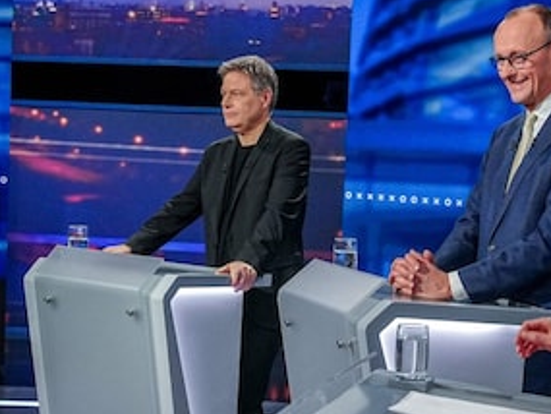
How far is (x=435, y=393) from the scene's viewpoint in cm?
209

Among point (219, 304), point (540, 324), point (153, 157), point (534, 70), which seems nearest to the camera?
point (540, 324)

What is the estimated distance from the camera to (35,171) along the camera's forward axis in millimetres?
6517

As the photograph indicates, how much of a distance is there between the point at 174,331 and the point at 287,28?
292 cm

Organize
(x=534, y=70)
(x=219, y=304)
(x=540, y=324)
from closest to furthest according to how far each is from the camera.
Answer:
(x=540, y=324) < (x=534, y=70) < (x=219, y=304)

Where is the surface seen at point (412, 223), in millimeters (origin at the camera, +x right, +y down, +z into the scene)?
(631, 75, 5689)

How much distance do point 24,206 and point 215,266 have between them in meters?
2.57

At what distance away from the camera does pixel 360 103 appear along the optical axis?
18.8ft

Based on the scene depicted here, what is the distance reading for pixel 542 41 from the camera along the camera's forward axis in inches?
128

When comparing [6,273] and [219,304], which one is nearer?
[219,304]

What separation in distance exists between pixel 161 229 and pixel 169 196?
2.08 meters

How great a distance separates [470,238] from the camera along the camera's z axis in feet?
11.6

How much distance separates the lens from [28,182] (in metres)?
6.53

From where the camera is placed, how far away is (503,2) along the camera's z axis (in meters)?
5.43

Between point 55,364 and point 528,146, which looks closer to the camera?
point 528,146

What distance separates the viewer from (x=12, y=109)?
6.45m

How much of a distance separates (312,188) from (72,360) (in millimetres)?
2641

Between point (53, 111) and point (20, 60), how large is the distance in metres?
0.31

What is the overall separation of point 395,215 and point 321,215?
0.67 meters

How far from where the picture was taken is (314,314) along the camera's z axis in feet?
11.1

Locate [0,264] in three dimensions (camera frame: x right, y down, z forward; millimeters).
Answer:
(-1414, 294, 6321)

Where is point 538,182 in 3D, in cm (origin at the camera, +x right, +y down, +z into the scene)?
(68, -6, 319)

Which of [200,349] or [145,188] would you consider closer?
[200,349]
